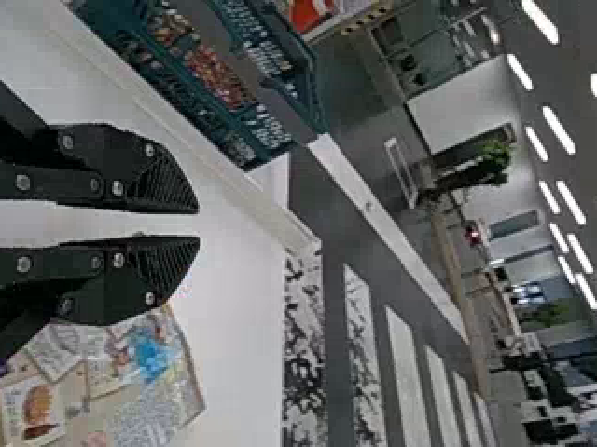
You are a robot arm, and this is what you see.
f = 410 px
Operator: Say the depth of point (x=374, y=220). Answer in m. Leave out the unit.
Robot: 3.963
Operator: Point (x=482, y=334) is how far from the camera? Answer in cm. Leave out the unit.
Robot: 641.7
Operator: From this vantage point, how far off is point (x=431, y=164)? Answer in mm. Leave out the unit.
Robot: 9709
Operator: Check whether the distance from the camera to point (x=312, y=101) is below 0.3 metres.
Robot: No
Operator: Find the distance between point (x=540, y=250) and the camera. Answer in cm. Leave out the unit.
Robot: 1181.0
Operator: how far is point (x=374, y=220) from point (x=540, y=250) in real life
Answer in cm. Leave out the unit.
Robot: 1029.0
